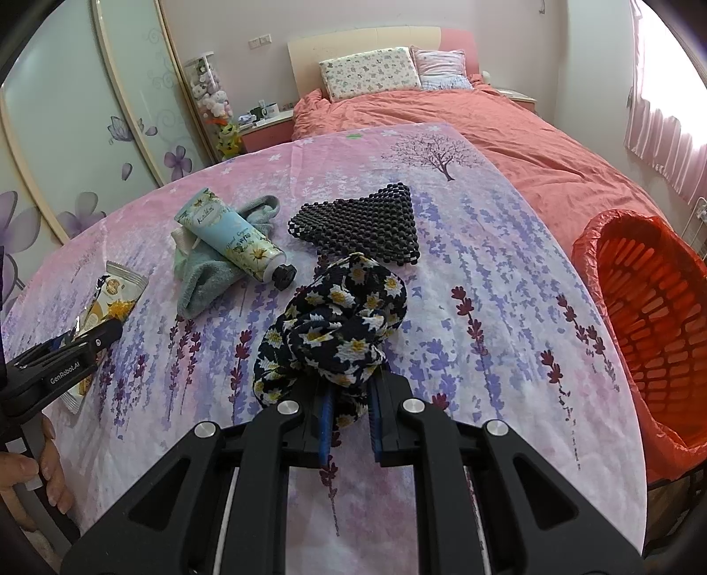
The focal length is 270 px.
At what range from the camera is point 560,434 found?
82 millimetres

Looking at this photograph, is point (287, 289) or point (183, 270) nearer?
point (287, 289)

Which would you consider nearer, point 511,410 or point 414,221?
point 511,410

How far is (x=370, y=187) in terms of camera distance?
0.223 m

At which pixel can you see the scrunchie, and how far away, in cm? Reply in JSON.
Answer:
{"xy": [336, 327], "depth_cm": 9.2}

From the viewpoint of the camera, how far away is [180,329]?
155mm

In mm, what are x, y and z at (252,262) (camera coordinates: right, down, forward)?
(-59, -15, 151)

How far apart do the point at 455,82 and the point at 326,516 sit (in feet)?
6.877

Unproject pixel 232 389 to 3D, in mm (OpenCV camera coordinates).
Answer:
(-63, 52, 124)

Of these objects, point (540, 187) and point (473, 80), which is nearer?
point (540, 187)

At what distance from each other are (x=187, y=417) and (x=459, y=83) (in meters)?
2.100

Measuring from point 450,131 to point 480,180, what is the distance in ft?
0.462

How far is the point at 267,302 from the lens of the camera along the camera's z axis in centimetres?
15.8

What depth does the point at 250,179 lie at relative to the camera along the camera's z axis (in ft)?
0.926

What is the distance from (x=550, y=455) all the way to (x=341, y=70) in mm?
1953

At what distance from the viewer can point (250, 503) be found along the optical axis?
0.039 m

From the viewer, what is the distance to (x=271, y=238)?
0.198m

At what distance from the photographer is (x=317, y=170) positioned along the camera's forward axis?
0.262 meters

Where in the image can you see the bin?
[645,309]
